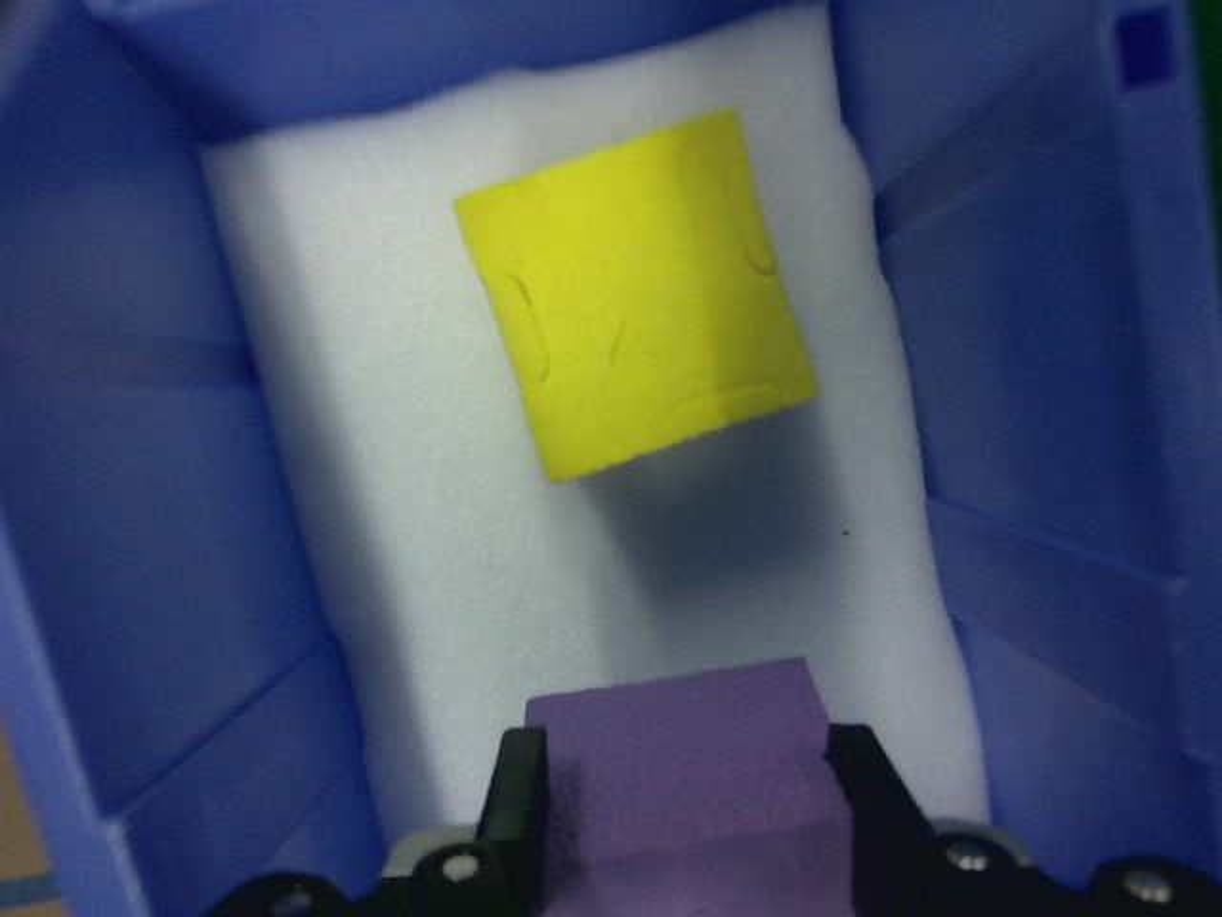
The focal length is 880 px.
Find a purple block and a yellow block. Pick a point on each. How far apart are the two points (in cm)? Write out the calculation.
Purple block: at (697, 803), depth ≈ 13.4 cm
Yellow block: at (625, 258), depth ≈ 19.5 cm
Gap in the image plane ≈ 9.7 cm
Depth gap = 19.5 - 13.4 = 6.1 cm
Total distance = √(gap in the image plane² + depth gap²) = √(9.7² + 6.1²) = 11.5 cm
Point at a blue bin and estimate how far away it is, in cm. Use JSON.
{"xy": [176, 692], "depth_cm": 17.8}
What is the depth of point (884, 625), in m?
0.253
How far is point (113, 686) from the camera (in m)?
0.160
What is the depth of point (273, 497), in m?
0.242
